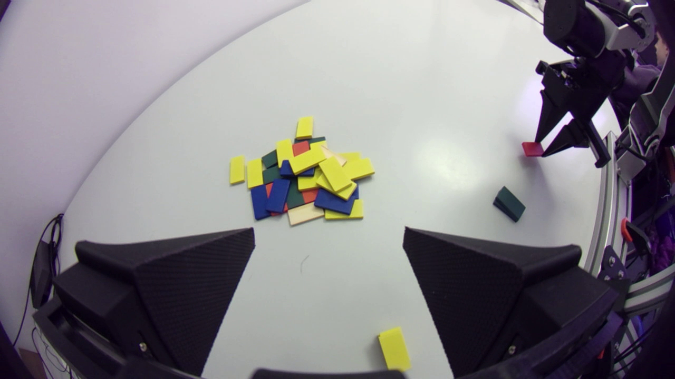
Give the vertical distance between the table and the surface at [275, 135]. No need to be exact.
0.00 m
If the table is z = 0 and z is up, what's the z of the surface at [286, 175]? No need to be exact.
0.02 m
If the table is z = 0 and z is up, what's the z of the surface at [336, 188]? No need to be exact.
0.02 m
